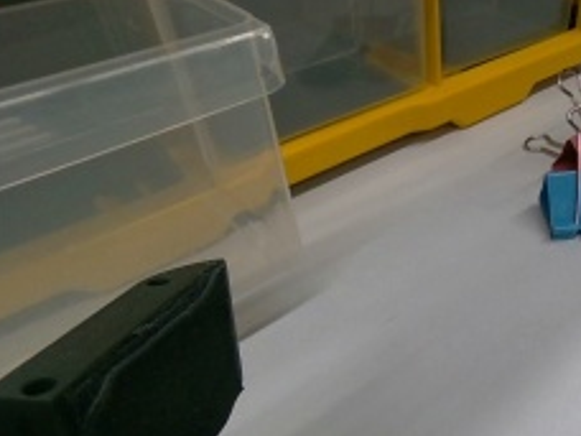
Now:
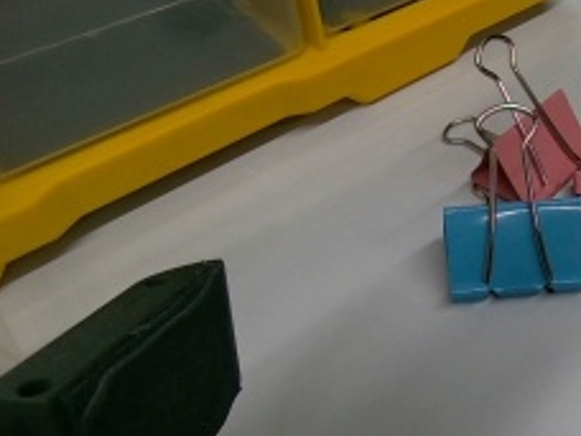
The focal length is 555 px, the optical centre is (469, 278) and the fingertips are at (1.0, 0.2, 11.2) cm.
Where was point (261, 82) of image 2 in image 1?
[396, 106]
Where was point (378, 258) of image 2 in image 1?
[492, 217]
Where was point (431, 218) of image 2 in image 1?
[525, 194]
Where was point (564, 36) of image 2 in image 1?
out of view
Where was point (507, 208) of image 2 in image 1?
out of view
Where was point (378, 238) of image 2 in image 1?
[490, 206]
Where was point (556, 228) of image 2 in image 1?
out of view
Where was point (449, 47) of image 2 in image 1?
[520, 90]
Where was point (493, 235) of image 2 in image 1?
[579, 192]
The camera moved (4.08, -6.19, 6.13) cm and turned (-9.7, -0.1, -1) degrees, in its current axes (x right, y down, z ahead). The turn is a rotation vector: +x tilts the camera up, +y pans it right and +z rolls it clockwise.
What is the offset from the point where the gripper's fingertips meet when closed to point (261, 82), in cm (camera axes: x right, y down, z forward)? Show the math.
In image 1: (396, 106)
Lens distortion: small
Without the rotation = (396, 106) rotated by (9.7, 0.1, 1) degrees = (396, -5)
Parallax in x = 396 - 261 = 135 px
Pixels from centre = 396 - 469 = -73 px
Depth = (focal length · move right - pixels from centre · move ahead) / parallax = (555 · 4.08 - (-73) · 6.13) / 135 = (2264.4 - (-447.49)) / 135 = 2711.89 / 135 = 20.1 cm
Right of the camera = (x - centre x) · depth / focal length = (261 - 469) · 20.1 / 555 = -7.5 cm
Down from the camera = (y - centre y) · depth / focal length = (82 - 278) · 20.1 / 555 = -7.1 cm
From the fingertips = (right, down, depth) - fingertips = (-7.5, -7.1, 20.1) - (1.0, 0.2, 11.2) = (-8.5, -7.3, 8.9) cm
Between the fingers? no
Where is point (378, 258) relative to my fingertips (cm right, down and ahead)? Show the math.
In image 1: (492, 217)
Lens distortion: small
Without the rotation = (492, 217) rotated by (9.7, 0.1, 1) degrees = (496, 120)
Parallax in y = 120 - 258 = -138 px
Pixels from centre = 120 - 278 = -158 px
Depth = (focal length · move down - pixels from centre · move ahead) / parallax = (555 · (-6.19) - (-158) · 6.13) / (-138) = (-3435.45 - (-968.54)) / (-138) = -2466.91 / (-138) = 17.9 cm
Right of the camera = (x - centre x) · depth / focal length = (378 - 469) · 17.9 / 555 = -2.9 cm
Down from the camera = (y - centre y) · depth / focal length = (258 - 278) · 17.9 / 555 = -0.6 cm
From the fingertips = (right, down, depth) - fingertips = (-2.9, -0.6, 17.9) - (1.0, 0.2, 11.2) = (-3.9, -0.8, 6.7) cm
Between the fingers? no
